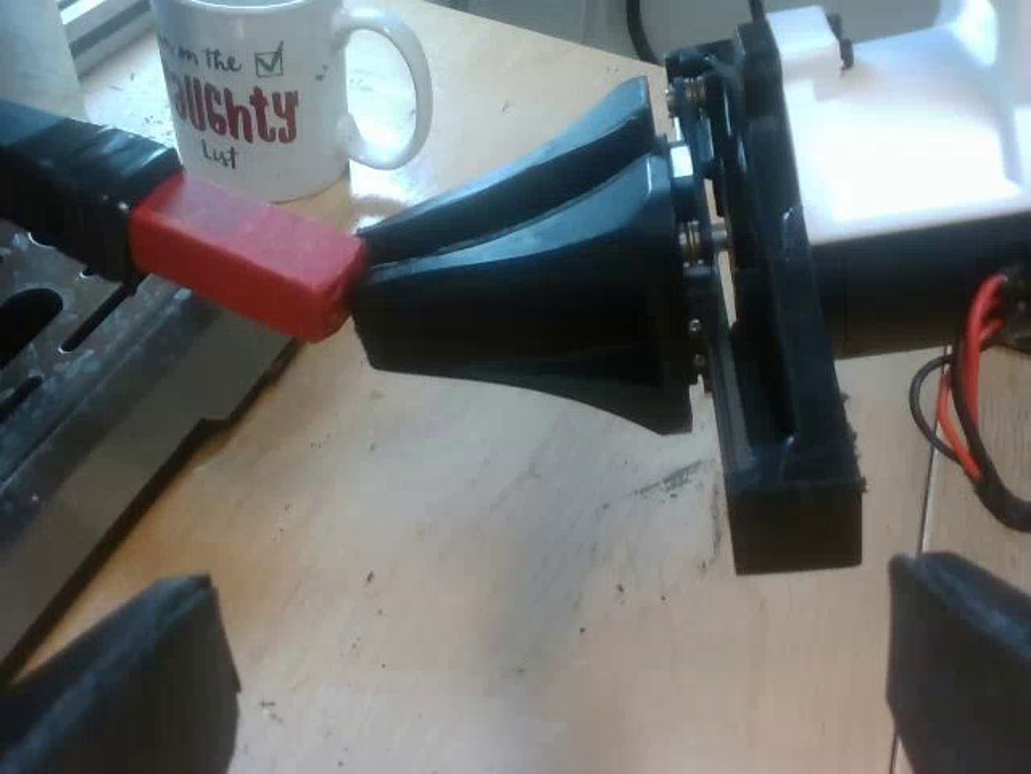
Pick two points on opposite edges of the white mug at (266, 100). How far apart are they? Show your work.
Real span ≈ 11.5 cm
Edges: (169, 100), (430, 100)
Span in the image = 430 − 169 = 261 px
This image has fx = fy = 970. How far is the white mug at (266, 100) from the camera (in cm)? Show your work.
Depth = focal length × real span / span in the image = 970 × 11.5 / 261 = 42.7 cm
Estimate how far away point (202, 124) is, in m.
0.437
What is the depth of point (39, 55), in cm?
43.8
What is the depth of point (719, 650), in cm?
32.3
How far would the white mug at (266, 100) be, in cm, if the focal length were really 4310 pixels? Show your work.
Depth = focal length × real span / span in the image = 4310 × 11.5 / 261 = 189.9 cm
